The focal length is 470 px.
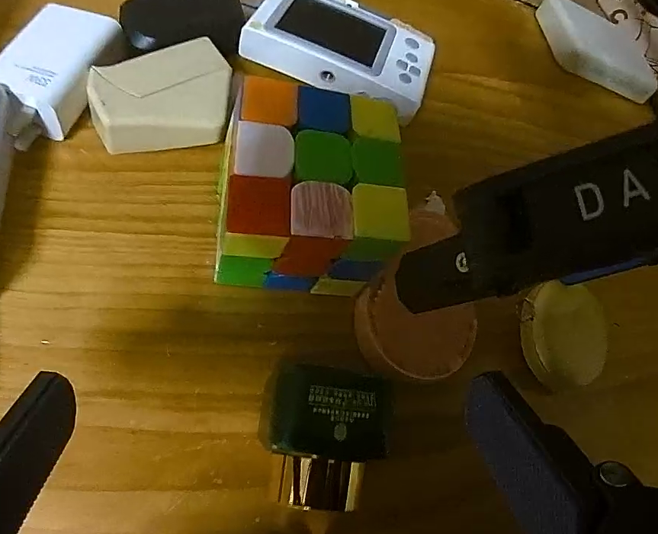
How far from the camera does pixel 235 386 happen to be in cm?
16.0

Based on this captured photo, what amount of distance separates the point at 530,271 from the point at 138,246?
138mm

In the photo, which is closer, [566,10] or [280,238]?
[280,238]

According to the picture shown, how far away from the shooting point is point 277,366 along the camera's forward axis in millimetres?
167

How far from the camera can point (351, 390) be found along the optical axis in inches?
5.19

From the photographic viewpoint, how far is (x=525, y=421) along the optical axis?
0.090 m

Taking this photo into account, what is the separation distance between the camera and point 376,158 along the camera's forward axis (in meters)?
0.143

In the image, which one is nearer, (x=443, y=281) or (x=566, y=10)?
(x=443, y=281)

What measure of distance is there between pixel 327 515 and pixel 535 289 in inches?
5.16

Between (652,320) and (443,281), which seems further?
(652,320)

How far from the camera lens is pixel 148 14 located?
0.590 feet

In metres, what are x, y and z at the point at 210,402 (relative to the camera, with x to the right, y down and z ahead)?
(-0.040, 0.048, 0.156)

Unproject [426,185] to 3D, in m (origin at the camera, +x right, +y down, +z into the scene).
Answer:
(0.047, -0.038, 0.216)

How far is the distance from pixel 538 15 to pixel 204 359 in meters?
0.347

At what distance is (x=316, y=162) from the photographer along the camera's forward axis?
0.136 metres

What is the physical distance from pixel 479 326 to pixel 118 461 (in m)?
0.154

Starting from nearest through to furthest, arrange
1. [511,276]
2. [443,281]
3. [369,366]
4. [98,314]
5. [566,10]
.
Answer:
[511,276] < [443,281] < [98,314] < [369,366] < [566,10]

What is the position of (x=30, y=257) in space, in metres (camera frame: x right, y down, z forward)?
(-0.112, -0.002, 0.152)

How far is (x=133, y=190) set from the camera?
0.570 ft

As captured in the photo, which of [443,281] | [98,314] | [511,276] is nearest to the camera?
[511,276]

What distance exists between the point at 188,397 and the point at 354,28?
7.15 inches

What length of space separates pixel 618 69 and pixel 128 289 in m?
0.361

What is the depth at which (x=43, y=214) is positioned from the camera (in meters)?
0.159
